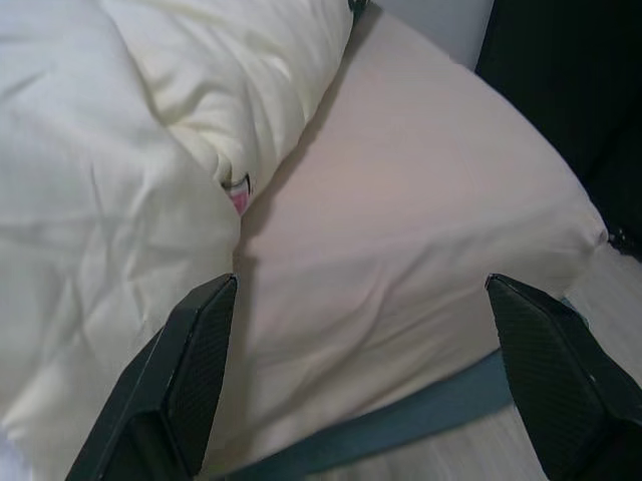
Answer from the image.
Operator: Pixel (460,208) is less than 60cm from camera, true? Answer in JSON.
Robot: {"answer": true}
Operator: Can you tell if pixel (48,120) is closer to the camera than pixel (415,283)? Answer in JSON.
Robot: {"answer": true}
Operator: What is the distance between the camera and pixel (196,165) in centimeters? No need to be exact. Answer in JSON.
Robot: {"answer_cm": 17}
